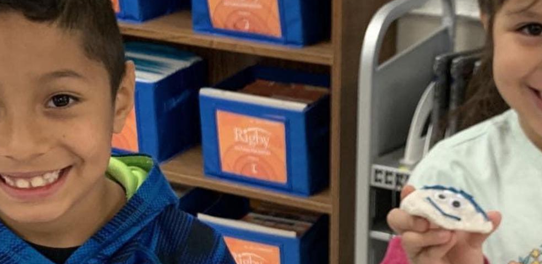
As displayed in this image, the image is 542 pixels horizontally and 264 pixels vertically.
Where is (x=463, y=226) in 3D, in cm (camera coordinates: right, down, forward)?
(20, 10, 97)

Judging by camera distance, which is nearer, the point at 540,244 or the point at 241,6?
the point at 540,244

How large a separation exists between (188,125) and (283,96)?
1.03 ft

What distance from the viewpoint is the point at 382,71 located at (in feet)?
6.97

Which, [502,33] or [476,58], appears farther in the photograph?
[476,58]

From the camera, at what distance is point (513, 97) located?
3.76ft

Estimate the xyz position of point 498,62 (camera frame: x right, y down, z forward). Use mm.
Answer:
(280, -86, 1140)

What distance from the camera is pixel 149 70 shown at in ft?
8.63

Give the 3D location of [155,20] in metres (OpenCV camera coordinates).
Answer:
(-0.32, -0.31, 2.60)

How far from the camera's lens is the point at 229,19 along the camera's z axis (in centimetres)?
243

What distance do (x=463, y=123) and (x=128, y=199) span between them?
77cm

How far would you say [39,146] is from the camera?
3.26 ft

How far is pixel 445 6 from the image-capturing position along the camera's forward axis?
7.77 ft

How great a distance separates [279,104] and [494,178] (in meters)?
1.25

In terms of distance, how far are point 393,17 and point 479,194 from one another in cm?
98

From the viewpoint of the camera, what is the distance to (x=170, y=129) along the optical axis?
2675 mm

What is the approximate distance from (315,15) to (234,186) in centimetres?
52

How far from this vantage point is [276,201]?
2543mm

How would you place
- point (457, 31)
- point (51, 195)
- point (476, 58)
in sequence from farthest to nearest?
1. point (457, 31)
2. point (476, 58)
3. point (51, 195)

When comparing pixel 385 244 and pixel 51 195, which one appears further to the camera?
pixel 385 244

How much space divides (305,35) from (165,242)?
130 cm

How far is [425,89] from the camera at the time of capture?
235cm

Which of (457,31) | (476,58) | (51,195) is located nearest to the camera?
(51,195)
